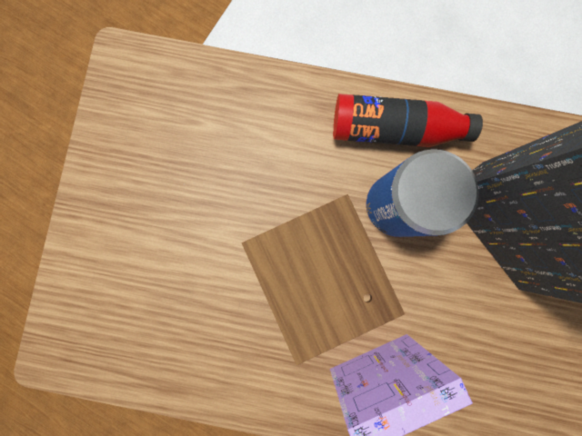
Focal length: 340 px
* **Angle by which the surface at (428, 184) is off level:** 0°
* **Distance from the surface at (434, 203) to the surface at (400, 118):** 4.5 inches
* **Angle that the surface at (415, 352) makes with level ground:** 90°
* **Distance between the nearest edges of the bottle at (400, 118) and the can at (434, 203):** 1.1 inches
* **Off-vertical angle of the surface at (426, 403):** 90°
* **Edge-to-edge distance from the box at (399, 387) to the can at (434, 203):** 4.3 inches
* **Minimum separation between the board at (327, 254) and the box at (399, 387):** 0.9 inches
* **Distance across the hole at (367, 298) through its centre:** 0.4 inches
